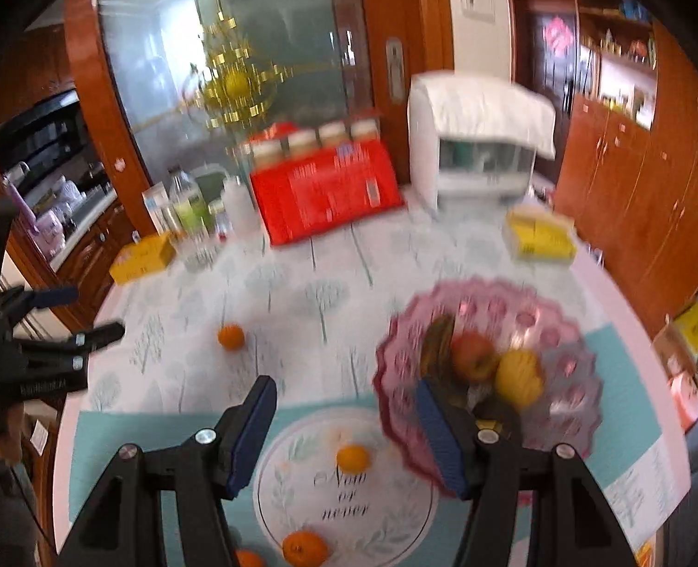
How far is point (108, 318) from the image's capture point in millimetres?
472

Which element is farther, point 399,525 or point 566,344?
point 566,344

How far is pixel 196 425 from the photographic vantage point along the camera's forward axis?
0.996 ft

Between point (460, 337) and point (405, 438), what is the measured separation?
133 mm

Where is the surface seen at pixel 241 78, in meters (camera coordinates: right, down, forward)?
(-0.234, -0.460, 0.472)

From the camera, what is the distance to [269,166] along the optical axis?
0.47 metres

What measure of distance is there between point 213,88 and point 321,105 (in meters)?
0.26

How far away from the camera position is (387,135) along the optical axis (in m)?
0.59

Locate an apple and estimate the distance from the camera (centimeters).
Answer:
(474,356), 28.0 centimeters

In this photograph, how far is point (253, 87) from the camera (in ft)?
1.62

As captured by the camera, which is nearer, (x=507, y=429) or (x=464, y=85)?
(x=507, y=429)

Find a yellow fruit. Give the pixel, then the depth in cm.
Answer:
(521, 377), 25.0 cm

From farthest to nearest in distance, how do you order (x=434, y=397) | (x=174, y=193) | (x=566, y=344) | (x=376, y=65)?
(x=174, y=193) > (x=376, y=65) > (x=566, y=344) > (x=434, y=397)

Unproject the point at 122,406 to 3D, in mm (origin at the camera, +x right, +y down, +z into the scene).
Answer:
(-376, 193, 320)

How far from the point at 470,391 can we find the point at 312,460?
0.20 metres

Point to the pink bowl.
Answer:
(572, 340)

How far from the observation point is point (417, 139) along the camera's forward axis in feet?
1.66

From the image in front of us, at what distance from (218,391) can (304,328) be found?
0.511 ft

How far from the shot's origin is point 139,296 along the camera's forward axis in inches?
19.90

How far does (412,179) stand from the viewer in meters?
0.61
